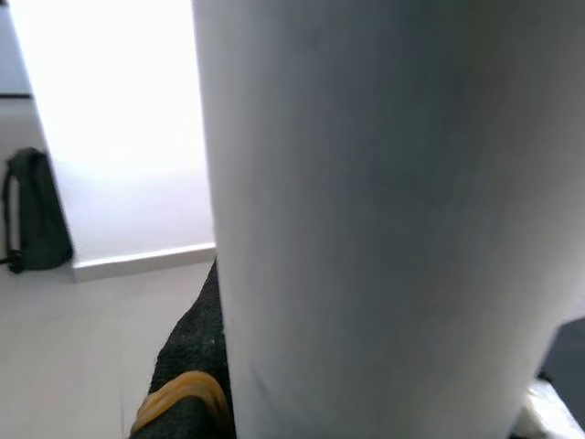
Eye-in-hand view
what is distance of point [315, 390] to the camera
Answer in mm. Roughly 61 mm.
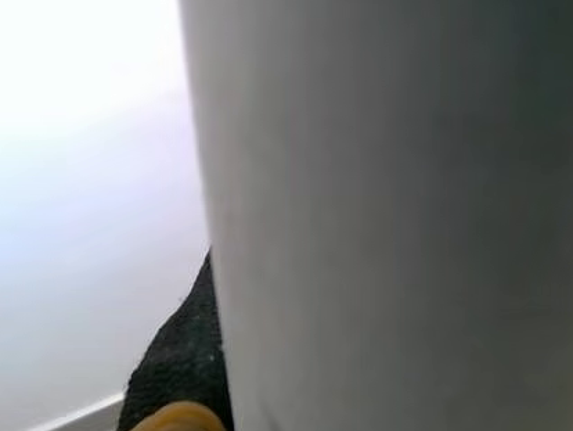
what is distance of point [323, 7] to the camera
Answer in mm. Roughly 46 mm.
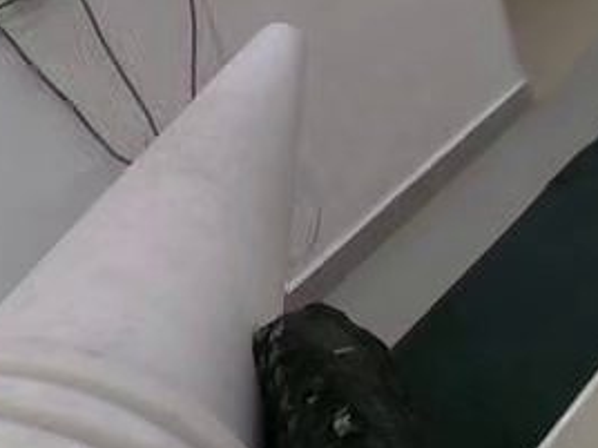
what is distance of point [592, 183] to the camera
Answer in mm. Roughly 515 mm.
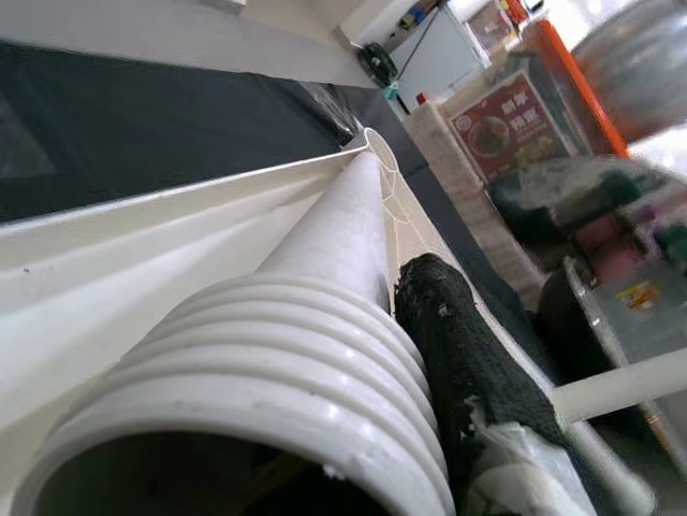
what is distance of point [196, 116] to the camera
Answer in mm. Roughly 297 mm.
